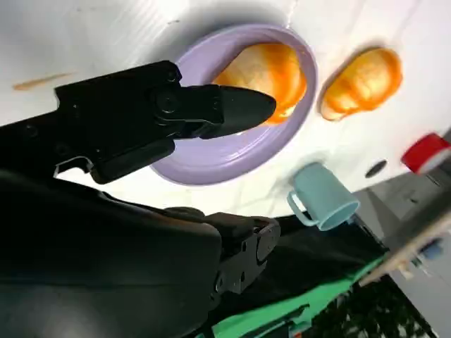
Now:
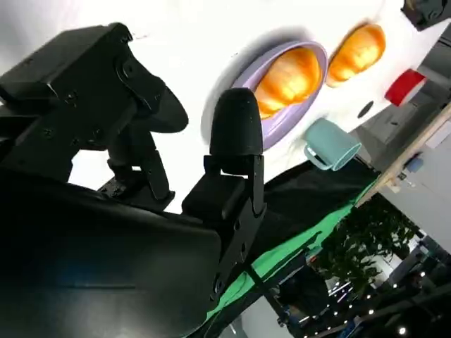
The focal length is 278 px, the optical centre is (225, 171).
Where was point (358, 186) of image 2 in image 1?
[359, 261]
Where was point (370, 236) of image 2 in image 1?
[373, 323]
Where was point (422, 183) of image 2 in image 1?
[439, 275]
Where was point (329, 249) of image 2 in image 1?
[325, 328]
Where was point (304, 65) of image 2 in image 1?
[274, 61]
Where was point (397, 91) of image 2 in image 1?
[416, 156]
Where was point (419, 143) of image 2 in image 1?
[440, 228]
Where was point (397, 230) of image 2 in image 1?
[406, 324]
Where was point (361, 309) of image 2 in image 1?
out of view
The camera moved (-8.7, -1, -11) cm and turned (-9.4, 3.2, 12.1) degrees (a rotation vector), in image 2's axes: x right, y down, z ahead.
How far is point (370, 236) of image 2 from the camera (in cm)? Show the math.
Same point in image 1: (373, 323)
Lens distortion: small
With the camera's turn undone = (373, 323) rotated by (9.4, -3.2, -12.1) degrees = (367, 236)
Parallax in x = 367 - 370 = -3 px, too small to triangulate
Estimated depth ≈ 399.1 cm
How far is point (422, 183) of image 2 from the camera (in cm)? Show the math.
Same point in image 1: (439, 275)
Lens distortion: small
With the camera's turn undone = (439, 275) rotated by (9.4, -3.2, -12.1) degrees = (420, 181)
Parallax in x = 420 - 422 = -2 px, too small to triangulate
Estimated depth ≈ 206.3 cm
